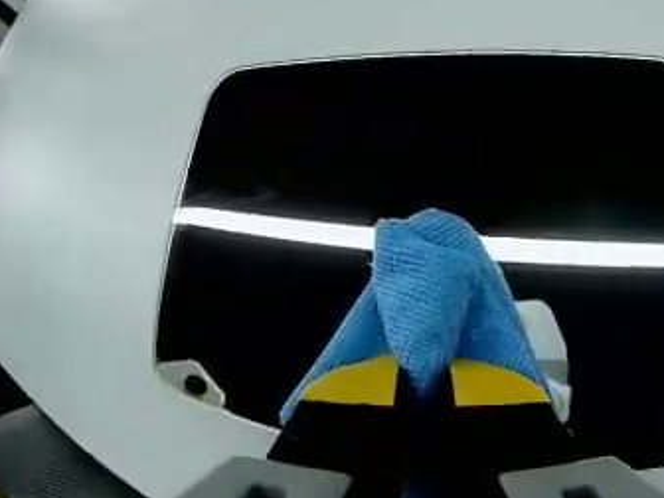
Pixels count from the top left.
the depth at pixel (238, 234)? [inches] I'd estimate 7.1 inches.
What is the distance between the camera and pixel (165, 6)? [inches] About 10.5 inches.
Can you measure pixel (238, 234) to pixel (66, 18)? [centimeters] approx 40.2 centimeters
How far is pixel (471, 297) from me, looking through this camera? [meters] About 0.108 meters.
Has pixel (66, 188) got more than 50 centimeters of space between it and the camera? no
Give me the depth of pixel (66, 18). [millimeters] 353 millimeters from the camera.
